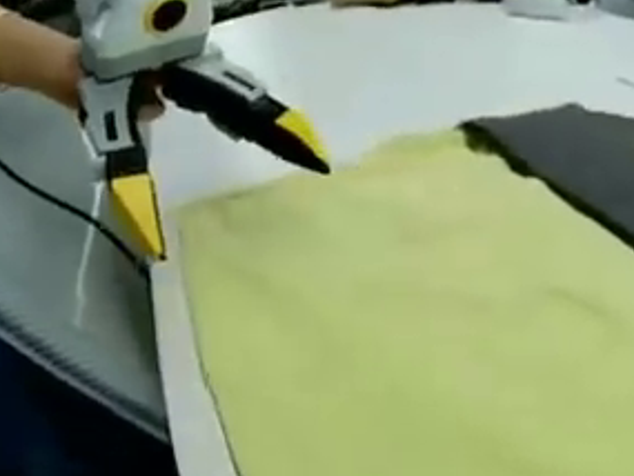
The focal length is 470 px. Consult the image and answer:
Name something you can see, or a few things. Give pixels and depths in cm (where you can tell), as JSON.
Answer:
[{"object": "grey chair", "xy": [7, 245]}, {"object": "cloth", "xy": [497, 412], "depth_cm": 16.7}]

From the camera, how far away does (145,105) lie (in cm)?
30.9

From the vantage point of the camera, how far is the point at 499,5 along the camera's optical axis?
1.166 metres

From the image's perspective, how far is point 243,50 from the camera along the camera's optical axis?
972 mm

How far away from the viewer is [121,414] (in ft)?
0.693

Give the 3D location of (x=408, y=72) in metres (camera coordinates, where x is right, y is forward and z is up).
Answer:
(0.110, 0.592, 0.223)

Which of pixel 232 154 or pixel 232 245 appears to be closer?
pixel 232 245

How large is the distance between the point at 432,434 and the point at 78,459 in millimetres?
163

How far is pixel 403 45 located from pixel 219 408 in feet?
2.286

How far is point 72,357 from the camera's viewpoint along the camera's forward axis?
19.8cm

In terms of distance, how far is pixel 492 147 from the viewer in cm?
35.8

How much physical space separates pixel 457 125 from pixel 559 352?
264 millimetres

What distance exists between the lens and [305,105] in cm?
52.6

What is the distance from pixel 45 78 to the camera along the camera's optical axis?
287 mm

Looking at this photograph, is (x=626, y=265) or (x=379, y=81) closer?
(x=626, y=265)

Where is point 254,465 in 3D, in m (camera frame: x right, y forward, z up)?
(-0.027, 0.171, -0.088)

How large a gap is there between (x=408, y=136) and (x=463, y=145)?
5.0cm

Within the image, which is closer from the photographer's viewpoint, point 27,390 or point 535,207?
point 27,390
